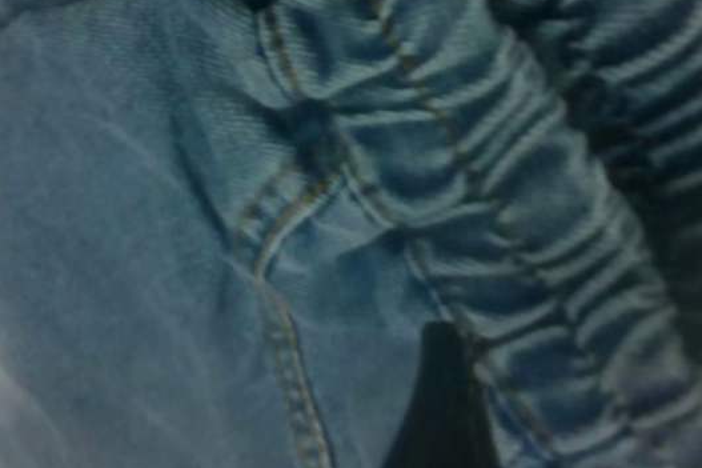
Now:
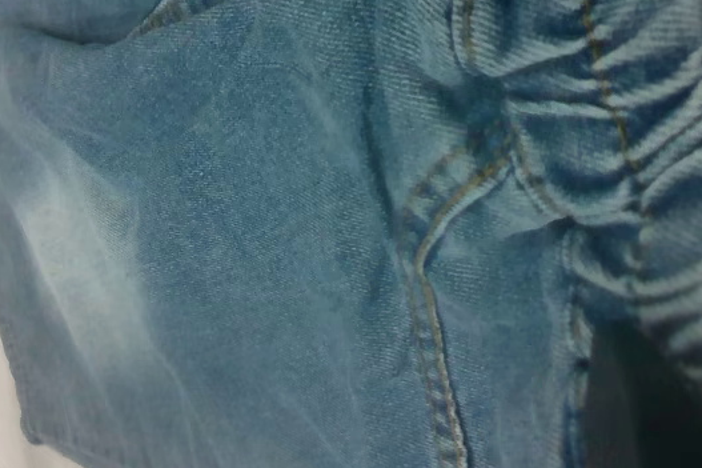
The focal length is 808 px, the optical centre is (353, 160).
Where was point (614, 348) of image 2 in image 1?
on the gripper
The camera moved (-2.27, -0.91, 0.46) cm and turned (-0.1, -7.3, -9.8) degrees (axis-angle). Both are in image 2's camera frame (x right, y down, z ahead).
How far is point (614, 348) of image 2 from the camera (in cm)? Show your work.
Same point in image 1: it moves with the camera, so can't triangulate
Estimated depth ≈ 11.3 cm
